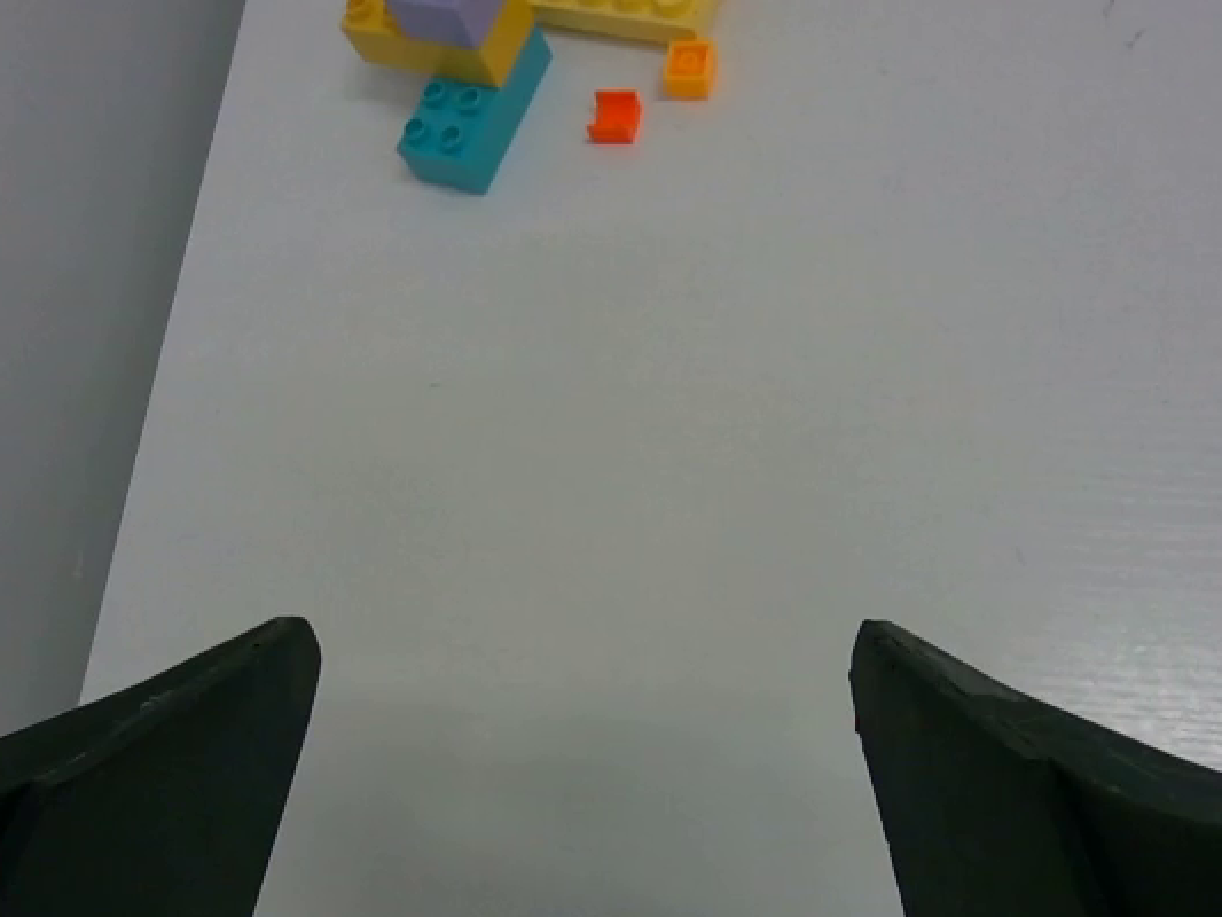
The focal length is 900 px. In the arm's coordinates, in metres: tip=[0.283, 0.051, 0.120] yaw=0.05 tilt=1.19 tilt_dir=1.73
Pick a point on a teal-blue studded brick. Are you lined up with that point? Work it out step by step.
Teal-blue studded brick: at (473, 127)
Going straight down, the gripper lands at: (712, 712)
Gap right in the image ≈ -0.075 m
Gap up in the image ≈ 0.208 m
Image right, in the arm's axes = (cos(yaw), sin(yaw)) = (cos(0.05), sin(0.05)) = (0.999, 0.050)
Image up, in the arm's axes = (-sin(yaw), cos(yaw)) = (-0.050, 0.999)
Move = gap right × image right + gap up × image up = -0.075 × (0.999, 0.050) + 0.208 × (-0.050, 0.999) = (-0.085, 0.204) m
New position = tip + move = (0.283, 0.051) + (-0.085, 0.204) = (0.198, 0.255) m
Distance to move = √((-0.085)² + 0.204²) = 0.221 m
Lined up (within 0.02 m)? 0.221 ≥ 0.02, so no
